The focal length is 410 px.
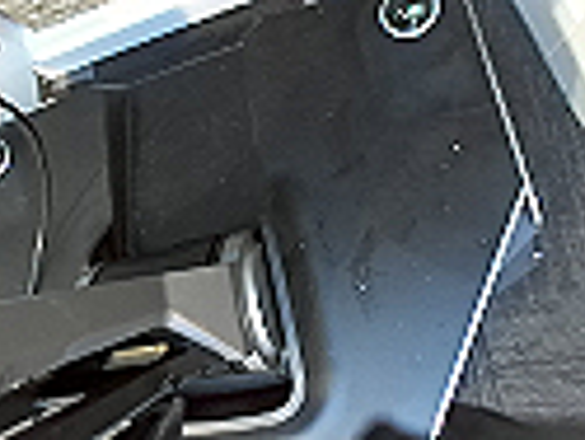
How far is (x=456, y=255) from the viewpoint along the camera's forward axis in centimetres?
38.3

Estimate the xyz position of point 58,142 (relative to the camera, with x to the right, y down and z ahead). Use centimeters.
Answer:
(-30.6, -10.2, 50.6)

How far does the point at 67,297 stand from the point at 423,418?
0.316 m

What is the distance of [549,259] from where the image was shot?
60.7 centimetres

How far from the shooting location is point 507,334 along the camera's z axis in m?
0.613

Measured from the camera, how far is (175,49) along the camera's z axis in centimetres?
77.3

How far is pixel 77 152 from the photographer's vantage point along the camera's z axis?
0.496 m

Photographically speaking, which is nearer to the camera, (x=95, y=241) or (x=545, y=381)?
(x=95, y=241)

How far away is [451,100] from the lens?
1.334 feet

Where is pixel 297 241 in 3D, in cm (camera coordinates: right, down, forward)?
(0.4, 2.1, 41.4)

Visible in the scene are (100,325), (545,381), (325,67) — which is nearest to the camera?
(100,325)

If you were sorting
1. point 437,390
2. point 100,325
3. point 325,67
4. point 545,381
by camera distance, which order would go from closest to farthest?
point 100,325 → point 437,390 → point 325,67 → point 545,381

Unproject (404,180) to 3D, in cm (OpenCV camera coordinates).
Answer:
(10.6, -3.8, 40.4)

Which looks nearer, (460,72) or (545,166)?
(460,72)

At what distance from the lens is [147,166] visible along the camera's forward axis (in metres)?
0.507

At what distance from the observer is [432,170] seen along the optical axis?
0.400 metres

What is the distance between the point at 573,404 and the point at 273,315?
0.492m

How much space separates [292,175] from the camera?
428mm

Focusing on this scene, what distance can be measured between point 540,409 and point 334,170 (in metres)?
0.475

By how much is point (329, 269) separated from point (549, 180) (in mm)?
398

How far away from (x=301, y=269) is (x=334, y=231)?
0.161 feet

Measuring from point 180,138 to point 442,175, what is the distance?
1.011ft

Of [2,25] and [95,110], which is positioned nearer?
[95,110]
